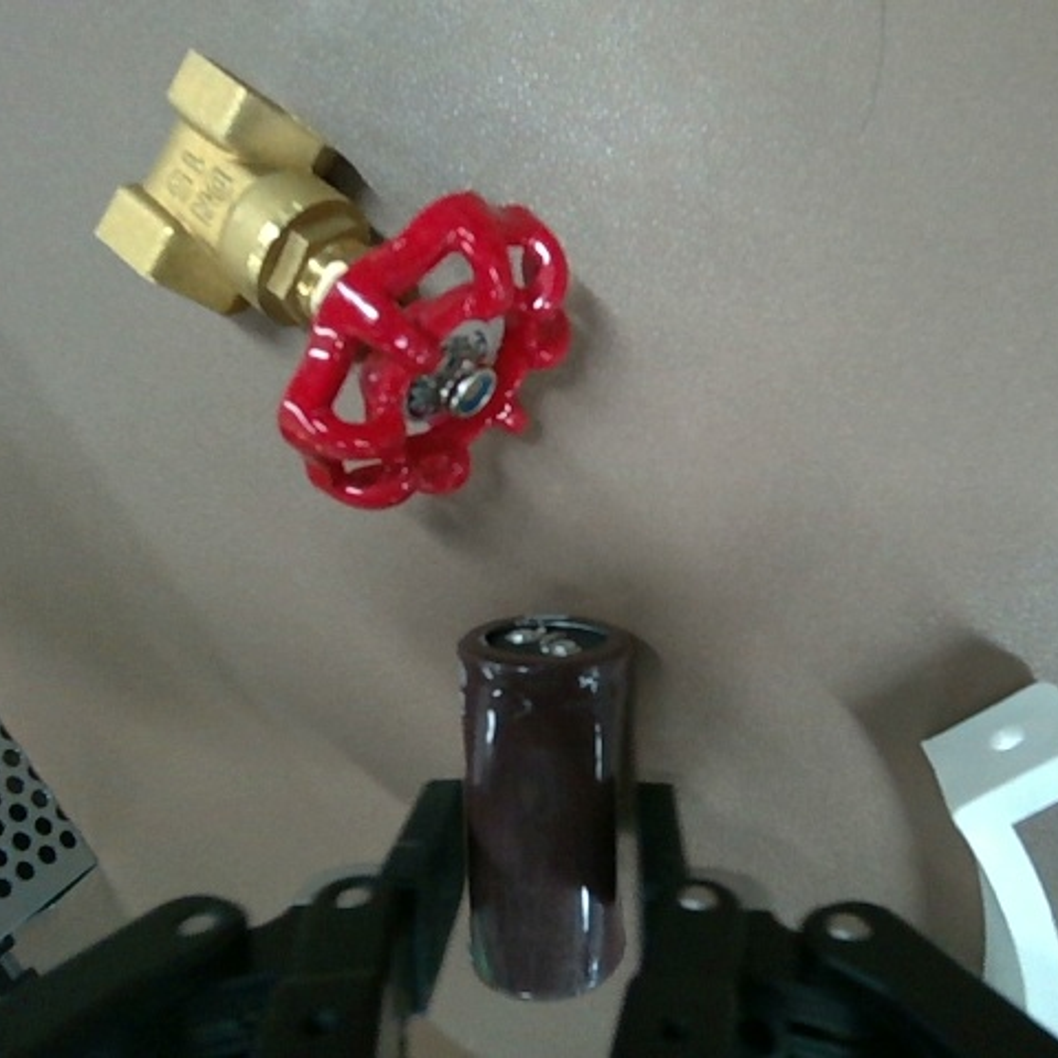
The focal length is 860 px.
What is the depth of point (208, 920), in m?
0.109
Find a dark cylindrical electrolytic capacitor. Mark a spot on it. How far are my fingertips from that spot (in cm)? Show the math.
Where the fingertips would meet: pixel (546, 861), depth ≈ 16.4 cm
Dark cylindrical electrolytic capacitor: pixel (543, 801), depth ≈ 13.9 cm
Ahead = object depth - fingertip depth = 13.9 - 16.4 = -2.5 cm
Right of the fingertips ≈ 0.1 cm
Down from the fingertips ≈ -1.9 cm
Straight-line distance = sqrt(ahead^2 + right^2 + down^2) = sqrt((-2.5)^2 + 0.1^2 + (-1.9)^2) = 3.1 cm
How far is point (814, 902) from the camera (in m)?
0.167
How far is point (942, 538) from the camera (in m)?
0.151
